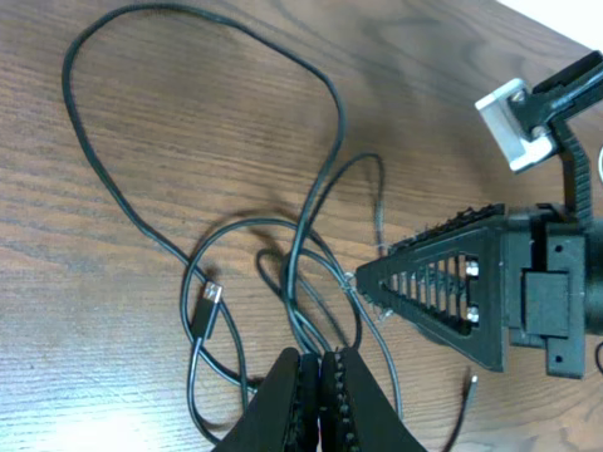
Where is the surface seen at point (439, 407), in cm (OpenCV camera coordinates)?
(13.7, 18.1, 39.8)

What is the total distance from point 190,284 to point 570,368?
0.789ft

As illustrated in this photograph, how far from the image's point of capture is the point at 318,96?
37.0cm

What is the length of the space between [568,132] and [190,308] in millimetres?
259

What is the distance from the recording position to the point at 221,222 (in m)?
0.319

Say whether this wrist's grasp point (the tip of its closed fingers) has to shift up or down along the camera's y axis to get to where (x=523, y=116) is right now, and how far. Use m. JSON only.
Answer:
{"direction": "up", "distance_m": 0.084}

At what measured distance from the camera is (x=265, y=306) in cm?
32.9

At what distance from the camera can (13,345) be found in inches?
10.03

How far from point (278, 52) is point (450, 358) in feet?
1.115

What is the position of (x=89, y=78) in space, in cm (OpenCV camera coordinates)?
(-14.6, -10.2, 28.8)

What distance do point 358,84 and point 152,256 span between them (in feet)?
0.804

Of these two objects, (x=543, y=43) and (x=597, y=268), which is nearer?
(x=597, y=268)

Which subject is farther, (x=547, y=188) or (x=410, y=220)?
(x=547, y=188)

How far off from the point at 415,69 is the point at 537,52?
0.764ft

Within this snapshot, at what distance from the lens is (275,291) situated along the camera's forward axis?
1.096 feet

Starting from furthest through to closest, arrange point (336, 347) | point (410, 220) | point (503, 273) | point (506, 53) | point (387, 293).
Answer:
point (506, 53)
point (410, 220)
point (336, 347)
point (387, 293)
point (503, 273)

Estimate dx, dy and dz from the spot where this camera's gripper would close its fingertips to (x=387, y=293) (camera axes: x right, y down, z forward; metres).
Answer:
(0.041, 0.001, 0.113)

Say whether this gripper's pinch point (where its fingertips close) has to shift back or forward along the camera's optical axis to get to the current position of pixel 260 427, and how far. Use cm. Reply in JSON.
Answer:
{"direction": "back", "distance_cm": 3.5}

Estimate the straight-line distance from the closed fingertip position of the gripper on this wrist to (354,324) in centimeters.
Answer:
27.8

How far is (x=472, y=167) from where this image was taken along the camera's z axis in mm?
452

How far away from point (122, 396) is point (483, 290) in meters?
0.241

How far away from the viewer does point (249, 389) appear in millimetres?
315

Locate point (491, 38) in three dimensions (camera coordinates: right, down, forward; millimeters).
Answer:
(236, -232, 491)

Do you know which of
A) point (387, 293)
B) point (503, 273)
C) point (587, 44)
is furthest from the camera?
point (587, 44)

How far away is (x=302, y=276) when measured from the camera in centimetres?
34.6

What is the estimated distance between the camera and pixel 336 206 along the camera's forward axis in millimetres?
367

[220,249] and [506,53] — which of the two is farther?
[506,53]
